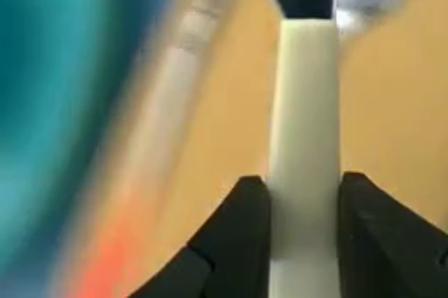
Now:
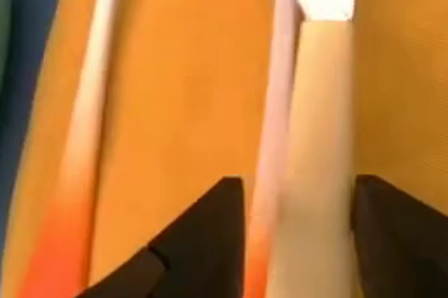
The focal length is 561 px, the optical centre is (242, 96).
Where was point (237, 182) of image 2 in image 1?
on the gripper
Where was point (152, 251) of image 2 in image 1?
on the gripper
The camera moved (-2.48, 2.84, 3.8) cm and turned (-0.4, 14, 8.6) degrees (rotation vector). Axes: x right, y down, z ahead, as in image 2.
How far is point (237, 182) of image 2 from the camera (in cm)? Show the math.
Same point in image 1: it moves with the camera, so can't triangulate
Depth by eye ≈ 10.0 cm
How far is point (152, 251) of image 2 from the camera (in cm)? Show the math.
Same point in image 1: it moves with the camera, so can't triangulate
Depth by eye ≈ 7.1 cm
